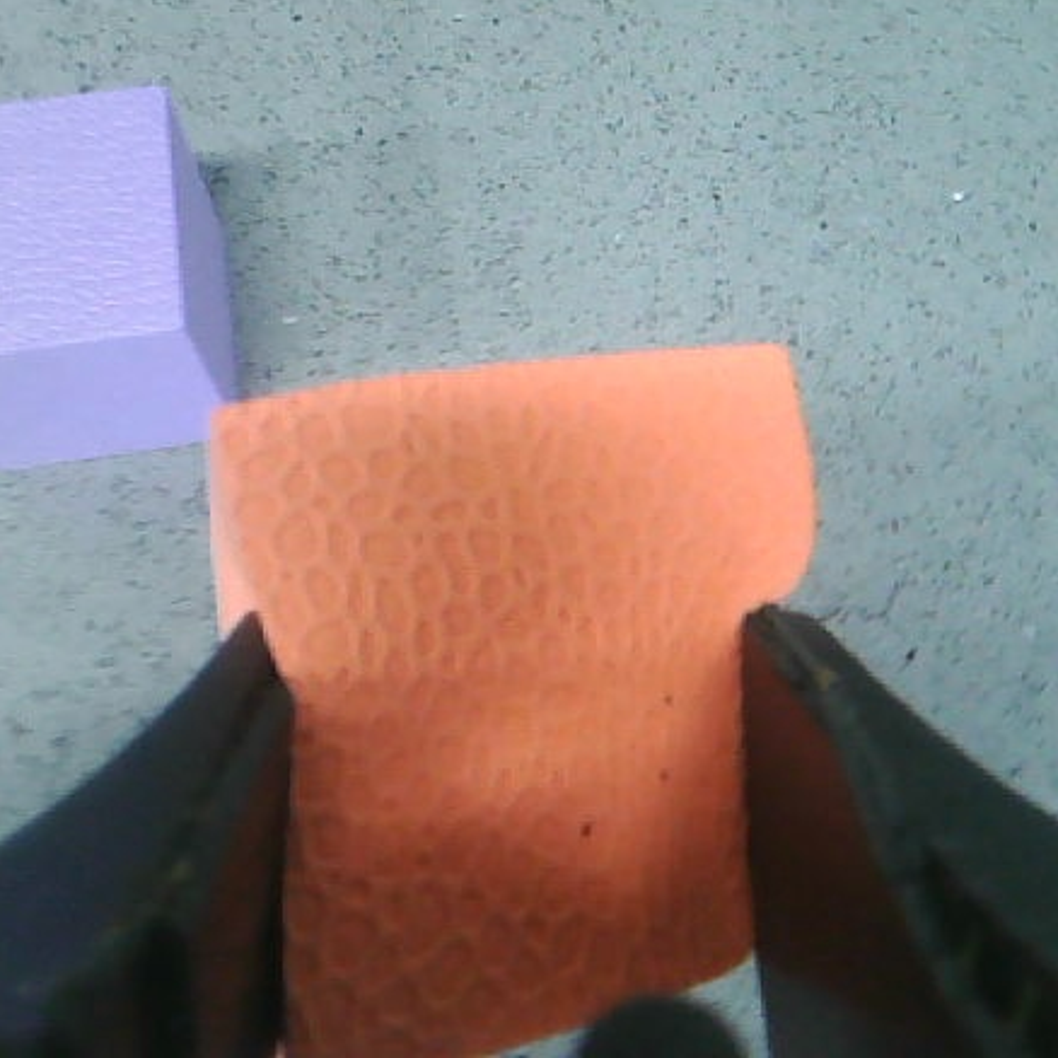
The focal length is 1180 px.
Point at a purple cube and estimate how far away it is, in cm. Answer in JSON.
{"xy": [49, 237], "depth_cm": 24.2}
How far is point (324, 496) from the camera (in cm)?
10.7
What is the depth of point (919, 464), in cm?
29.1
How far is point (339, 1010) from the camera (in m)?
0.102
